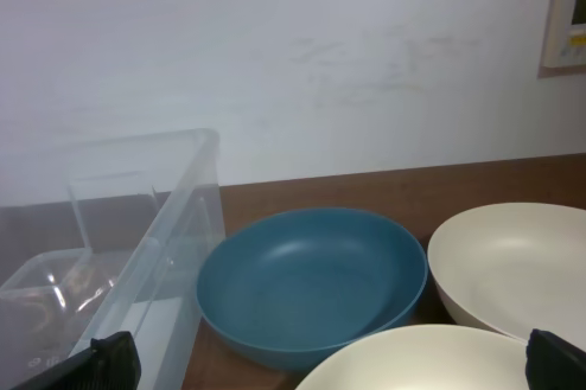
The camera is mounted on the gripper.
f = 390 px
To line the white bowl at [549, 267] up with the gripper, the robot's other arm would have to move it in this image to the left.
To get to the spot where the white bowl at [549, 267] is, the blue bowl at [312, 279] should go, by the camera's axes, 9in to the right, 1in up and 1in back.
